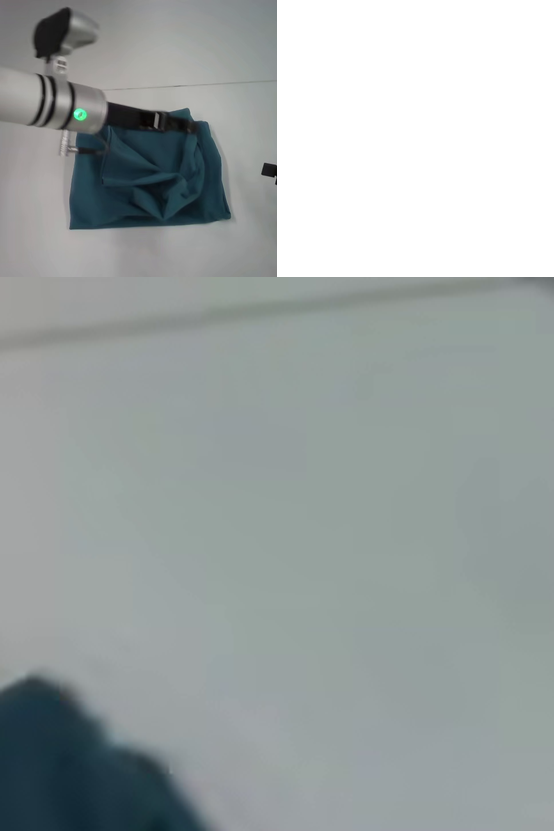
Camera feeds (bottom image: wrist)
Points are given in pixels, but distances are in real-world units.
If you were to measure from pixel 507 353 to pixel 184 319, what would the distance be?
0.19m

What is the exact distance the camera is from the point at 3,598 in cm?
37.2

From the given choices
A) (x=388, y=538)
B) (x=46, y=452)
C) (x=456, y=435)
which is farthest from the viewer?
(x=456, y=435)

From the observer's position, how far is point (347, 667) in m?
0.43

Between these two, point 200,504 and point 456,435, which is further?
point 456,435

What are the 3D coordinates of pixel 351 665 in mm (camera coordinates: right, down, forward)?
(23, 34, 431)

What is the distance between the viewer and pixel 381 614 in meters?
0.46

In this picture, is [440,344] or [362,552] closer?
[362,552]

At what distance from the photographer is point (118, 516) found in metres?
0.42

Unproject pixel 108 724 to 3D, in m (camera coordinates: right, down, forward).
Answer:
(-0.043, 0.044, 0.364)

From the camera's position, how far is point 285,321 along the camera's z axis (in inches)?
21.24

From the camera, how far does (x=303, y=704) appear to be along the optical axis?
0.41m

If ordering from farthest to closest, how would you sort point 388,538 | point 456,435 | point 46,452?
point 456,435 → point 388,538 → point 46,452

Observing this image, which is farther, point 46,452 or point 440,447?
point 440,447

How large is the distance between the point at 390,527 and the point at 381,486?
21 mm

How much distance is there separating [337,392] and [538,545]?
0.322 ft

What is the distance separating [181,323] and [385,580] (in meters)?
0.12

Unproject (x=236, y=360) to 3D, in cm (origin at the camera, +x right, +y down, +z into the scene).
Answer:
(-1.4, -7.0, 50.3)

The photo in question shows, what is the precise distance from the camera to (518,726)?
0.46 m

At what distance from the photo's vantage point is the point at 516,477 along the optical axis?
0.56 m

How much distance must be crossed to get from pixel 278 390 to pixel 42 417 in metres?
0.11

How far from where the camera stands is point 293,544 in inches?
17.86

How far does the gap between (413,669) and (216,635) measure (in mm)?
74
